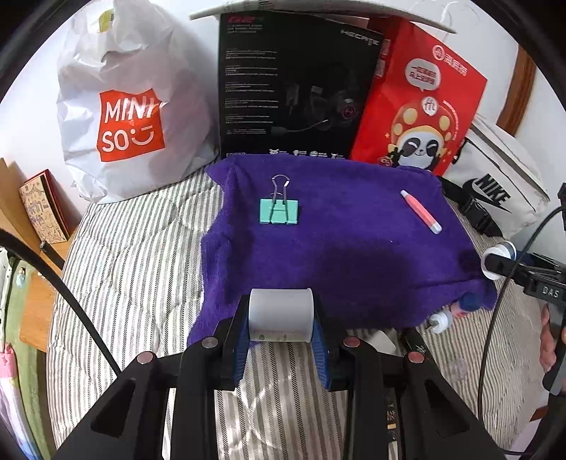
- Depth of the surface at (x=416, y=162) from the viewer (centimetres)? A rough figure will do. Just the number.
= 31
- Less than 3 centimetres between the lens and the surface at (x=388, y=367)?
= No.
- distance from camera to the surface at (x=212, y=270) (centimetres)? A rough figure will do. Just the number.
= 17
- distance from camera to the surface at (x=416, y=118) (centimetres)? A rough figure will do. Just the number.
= 25
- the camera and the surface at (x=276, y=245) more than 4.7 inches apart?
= Yes.
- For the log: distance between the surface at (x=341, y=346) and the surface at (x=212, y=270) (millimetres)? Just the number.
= 127
